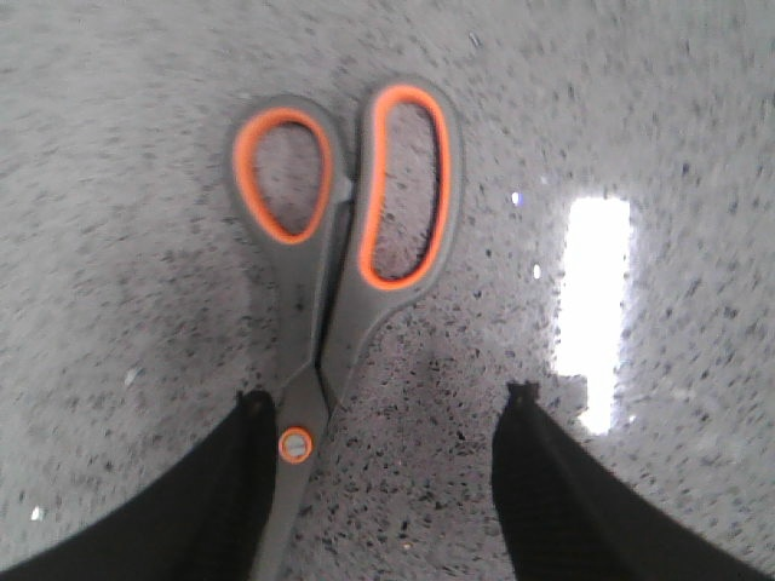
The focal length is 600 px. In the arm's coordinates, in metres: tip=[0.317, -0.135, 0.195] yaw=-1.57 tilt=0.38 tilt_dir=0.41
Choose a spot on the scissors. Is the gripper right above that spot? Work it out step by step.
Scissors: at (334, 299)
Where the gripper would land: (417, 366)
Error right in the image ≈ -0.027 m
Error up in the image ≈ 0.021 m
Image right, in the arm's axes = (cos(yaw), sin(yaw)) = (cos(-1.57), sin(-1.57)) = (0.001, -1.000)
Image up, in the arm's axes = (-sin(yaw), cos(yaw)) = (1.000, 0.001)
Move = error right × image right + error up × image up = -0.027 × (0.001, -1.000) + 0.021 × (1.000, 0.001) = (0.021, 0.027) m
Goal = tip + move = (0.317, -0.135) + (0.021, 0.027) = (0.338, -0.108) m
Length of the move = √(0.021² + 0.027²) = 0.034 m
Lined up (within 0.02 m)? 0.034 ≥ 0.02, so no
